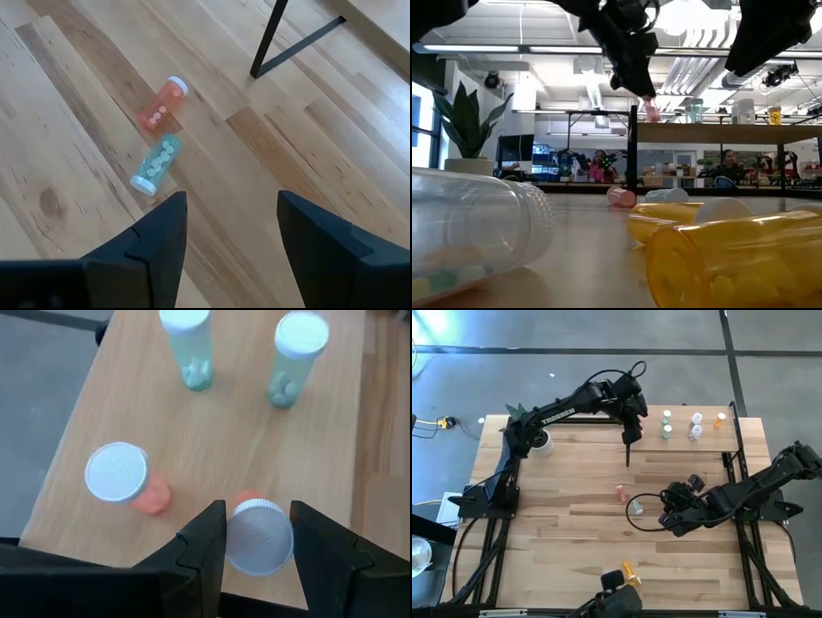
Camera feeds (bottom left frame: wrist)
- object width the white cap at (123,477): 2.6 centimetres
